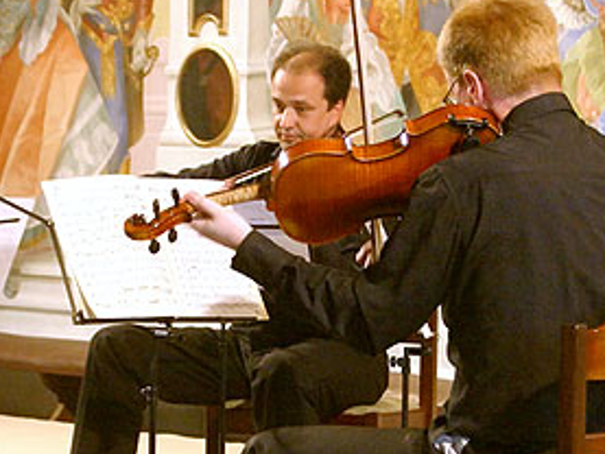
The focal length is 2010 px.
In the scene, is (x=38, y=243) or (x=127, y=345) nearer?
(x=127, y=345)

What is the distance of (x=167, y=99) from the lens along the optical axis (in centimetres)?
861

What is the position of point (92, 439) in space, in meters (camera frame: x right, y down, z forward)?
(-0.56, 0.57, 5.32)

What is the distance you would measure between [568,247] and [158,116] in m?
5.20

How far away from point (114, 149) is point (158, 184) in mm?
4593

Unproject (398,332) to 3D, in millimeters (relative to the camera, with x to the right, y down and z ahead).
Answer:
(173, 191, 3622)

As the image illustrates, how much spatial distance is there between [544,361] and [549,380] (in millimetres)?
37

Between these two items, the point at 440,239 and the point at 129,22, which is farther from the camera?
the point at 129,22

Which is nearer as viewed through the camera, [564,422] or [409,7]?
[564,422]

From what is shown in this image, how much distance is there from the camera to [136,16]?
877 centimetres

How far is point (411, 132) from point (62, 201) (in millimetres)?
778

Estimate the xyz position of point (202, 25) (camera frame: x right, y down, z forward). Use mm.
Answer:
(-420, -841, 8434)

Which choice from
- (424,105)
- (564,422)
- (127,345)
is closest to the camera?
(564,422)

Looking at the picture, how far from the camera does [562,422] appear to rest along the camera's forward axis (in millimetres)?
3365

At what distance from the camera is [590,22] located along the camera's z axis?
286 inches

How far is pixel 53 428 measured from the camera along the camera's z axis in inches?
325

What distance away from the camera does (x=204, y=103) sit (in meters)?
8.43

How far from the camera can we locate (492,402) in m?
3.61

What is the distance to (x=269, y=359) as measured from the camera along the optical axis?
16.5 feet

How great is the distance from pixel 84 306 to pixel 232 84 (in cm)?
440

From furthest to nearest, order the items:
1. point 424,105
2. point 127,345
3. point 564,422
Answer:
point 424,105
point 127,345
point 564,422

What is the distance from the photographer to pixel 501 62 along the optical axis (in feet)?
12.2

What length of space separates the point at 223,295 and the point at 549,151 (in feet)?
2.87
